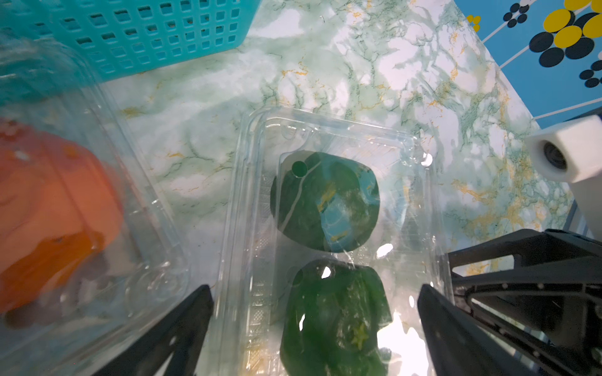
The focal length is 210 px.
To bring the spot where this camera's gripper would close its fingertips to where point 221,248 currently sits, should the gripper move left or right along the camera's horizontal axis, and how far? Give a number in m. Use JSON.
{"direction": "left", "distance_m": 0.065}

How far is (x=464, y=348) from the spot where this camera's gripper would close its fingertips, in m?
0.056

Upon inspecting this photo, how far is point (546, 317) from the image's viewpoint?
0.131 metres

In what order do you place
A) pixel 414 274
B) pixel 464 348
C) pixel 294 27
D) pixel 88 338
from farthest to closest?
pixel 294 27, pixel 414 274, pixel 88 338, pixel 464 348

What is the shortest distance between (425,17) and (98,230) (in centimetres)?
42.4

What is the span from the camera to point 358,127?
0.222 metres

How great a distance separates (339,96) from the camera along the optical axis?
0.223 metres

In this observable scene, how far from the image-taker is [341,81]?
228 mm

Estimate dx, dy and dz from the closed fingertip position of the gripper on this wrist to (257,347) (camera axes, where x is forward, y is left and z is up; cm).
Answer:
(4.9, 3.7, -5.9)

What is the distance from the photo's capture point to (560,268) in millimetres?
118

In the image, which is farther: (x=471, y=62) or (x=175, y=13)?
(x=471, y=62)

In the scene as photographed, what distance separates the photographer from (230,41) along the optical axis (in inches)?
6.94

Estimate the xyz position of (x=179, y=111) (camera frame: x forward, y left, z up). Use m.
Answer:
(0.165, 0.103, 0.047)

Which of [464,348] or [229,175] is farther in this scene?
[229,175]

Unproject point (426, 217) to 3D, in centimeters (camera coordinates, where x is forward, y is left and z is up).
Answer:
(22.3, -12.2, -4.1)

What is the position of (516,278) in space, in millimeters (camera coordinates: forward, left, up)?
(122, -118, -56)

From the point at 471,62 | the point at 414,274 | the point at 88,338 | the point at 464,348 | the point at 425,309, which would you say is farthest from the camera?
the point at 471,62

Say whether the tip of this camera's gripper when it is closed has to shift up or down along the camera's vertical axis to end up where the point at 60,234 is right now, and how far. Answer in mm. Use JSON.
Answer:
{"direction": "up", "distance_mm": 27}

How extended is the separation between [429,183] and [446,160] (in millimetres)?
44

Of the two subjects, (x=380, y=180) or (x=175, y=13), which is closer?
(x=175, y=13)

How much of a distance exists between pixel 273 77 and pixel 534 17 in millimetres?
462

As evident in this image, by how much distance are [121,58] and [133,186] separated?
0.078m

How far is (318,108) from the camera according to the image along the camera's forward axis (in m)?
0.211

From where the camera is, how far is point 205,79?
7.00 inches

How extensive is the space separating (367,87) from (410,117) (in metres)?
0.063

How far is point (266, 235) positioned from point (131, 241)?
0.086m

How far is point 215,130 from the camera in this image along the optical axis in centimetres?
17.0
